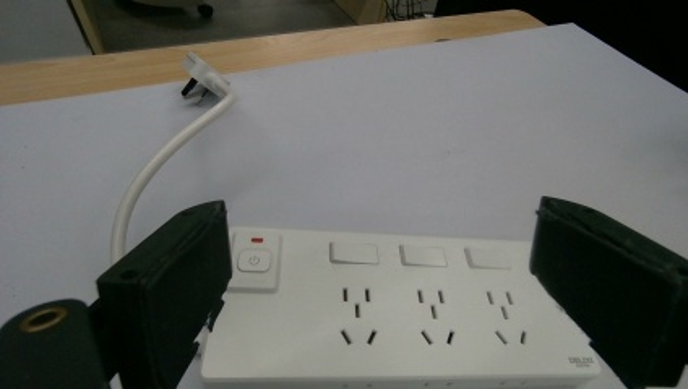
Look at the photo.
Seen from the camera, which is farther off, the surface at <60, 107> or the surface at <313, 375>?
the surface at <60, 107>
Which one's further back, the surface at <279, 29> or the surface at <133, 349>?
the surface at <279, 29>
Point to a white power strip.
<396, 312>
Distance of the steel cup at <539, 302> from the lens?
not in the image
